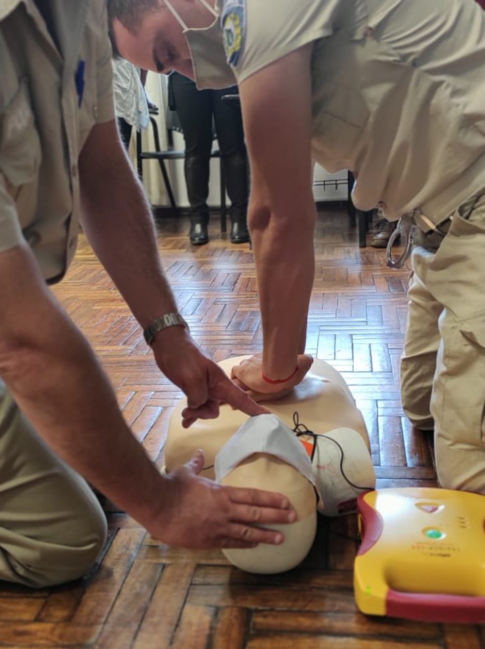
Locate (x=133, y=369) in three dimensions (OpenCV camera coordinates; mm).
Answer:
(-295, 123, 1977)

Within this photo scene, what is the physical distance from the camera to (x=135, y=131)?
4012 millimetres

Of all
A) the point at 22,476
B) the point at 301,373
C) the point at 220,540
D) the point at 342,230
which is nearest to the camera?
the point at 220,540

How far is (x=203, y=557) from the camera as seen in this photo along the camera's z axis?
3.82 feet

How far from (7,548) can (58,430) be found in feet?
1.15

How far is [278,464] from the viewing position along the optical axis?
1071 mm

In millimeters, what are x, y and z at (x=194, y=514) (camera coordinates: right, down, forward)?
(-60, 236, 902)

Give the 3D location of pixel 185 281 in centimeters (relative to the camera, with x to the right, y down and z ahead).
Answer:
(-23, -17, 297)

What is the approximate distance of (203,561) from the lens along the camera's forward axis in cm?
115

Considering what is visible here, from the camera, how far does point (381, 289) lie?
8.72 feet

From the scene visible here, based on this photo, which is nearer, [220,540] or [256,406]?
[220,540]

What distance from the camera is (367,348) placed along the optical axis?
80.8 inches

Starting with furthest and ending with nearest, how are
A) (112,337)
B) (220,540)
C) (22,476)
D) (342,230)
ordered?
(342,230) → (112,337) → (22,476) → (220,540)

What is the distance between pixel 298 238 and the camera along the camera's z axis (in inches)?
48.1

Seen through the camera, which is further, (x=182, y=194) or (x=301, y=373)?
(x=182, y=194)

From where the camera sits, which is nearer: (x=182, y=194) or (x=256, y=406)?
(x=256, y=406)

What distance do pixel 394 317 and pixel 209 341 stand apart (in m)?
0.60

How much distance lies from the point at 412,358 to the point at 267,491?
0.70 m

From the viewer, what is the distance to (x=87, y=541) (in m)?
1.11

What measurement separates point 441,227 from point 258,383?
428mm

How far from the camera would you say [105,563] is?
117 centimetres

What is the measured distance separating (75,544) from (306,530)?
35 centimetres

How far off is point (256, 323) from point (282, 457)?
130 cm
